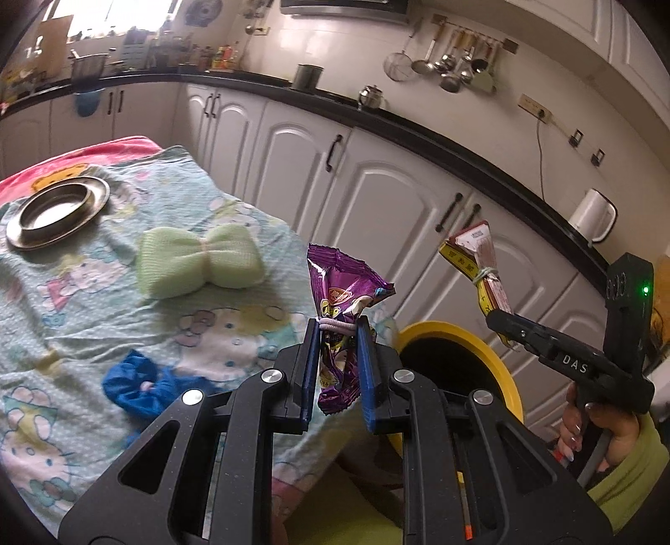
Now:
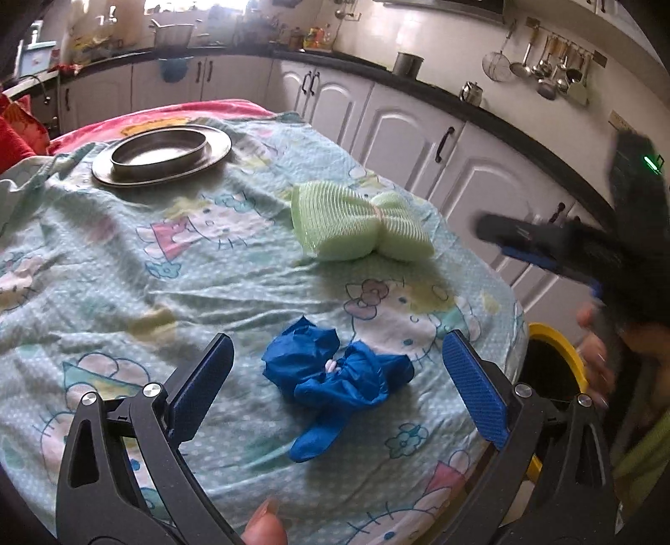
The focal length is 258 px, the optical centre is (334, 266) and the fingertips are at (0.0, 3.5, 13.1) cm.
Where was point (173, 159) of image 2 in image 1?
[63, 218]
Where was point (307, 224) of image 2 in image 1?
[144, 270]
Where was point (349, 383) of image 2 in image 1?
[157, 399]
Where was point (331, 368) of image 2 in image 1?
[145, 388]
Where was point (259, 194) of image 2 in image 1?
[121, 244]
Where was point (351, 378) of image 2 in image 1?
[157, 395]
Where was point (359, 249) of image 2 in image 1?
[189, 284]
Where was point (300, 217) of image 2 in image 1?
[141, 263]
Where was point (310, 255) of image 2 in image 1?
[149, 296]
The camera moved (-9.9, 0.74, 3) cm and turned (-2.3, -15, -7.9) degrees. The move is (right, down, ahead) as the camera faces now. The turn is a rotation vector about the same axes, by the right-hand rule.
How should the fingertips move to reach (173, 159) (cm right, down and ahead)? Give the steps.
Same point in image 1: (63, 218)
Lens distortion: too large to triangulate
Estimated depth ~ 22.3 cm
Right of the camera ~ -17.5 cm
Down from the camera ~ -11.7 cm
Offset = (right, down, depth) - fingertips = (-17.5, -11.7, 22.3) - (0.0, 3.5, 13.1) = (-17.5, -15.2, 9.2) cm
If I closed now, would that point be between the fingertips? no
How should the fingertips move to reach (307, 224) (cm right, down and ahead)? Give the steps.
Same point in image 1: (144, 270)
Lens distortion: too large to triangulate
Estimated depth ~ 20.7 cm
Right of the camera = (x - centre x) * depth / focal length = (307 - 334) * 20.7 / 258 = -2.2 cm
Down from the camera = (y - centre y) * depth / focal length = (224 - 266) * 20.7 / 258 = -3.4 cm
Offset = (right, down, depth) - fingertips = (-2.2, -3.4, 20.7) - (0.0, 3.5, 13.1) = (-2.2, -6.9, 7.6) cm
If I closed now, would that point be between the fingertips? no
